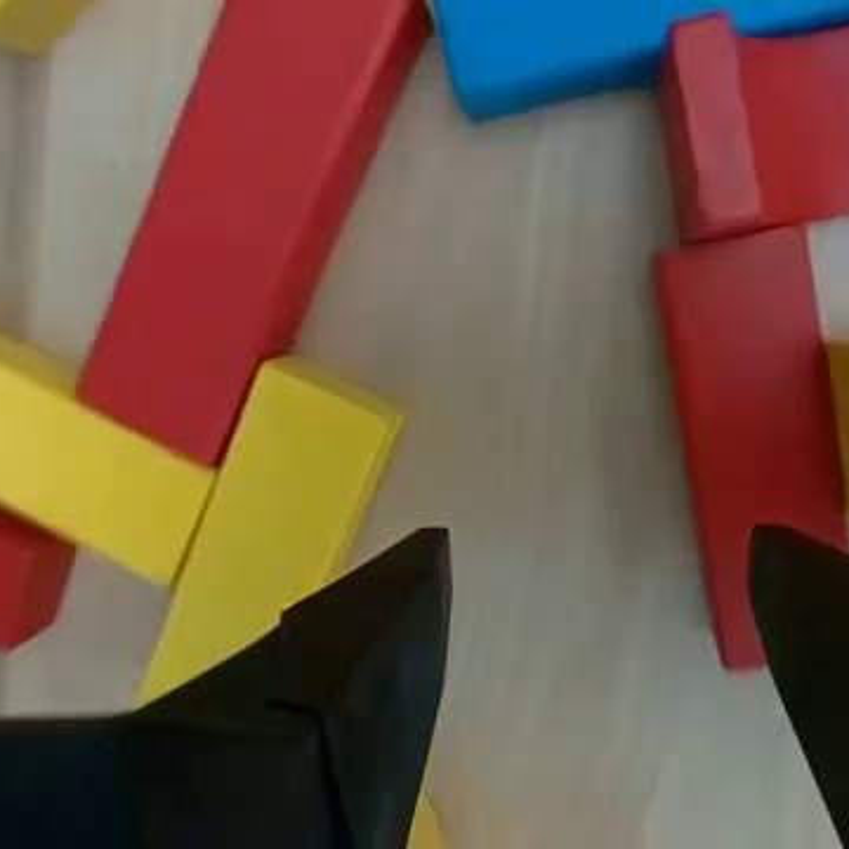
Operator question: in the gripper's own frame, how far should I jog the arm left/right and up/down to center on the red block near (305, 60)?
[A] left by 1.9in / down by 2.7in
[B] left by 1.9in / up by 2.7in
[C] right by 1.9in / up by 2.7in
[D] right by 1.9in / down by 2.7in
B
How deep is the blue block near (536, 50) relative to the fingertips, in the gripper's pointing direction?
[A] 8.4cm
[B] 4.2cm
B
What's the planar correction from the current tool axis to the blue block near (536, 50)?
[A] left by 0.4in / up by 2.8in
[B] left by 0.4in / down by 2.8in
A
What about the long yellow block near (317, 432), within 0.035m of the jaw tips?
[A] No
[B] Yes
A
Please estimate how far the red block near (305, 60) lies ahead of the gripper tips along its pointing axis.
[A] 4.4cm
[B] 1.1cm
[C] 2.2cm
A
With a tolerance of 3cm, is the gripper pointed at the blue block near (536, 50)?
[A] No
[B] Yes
A
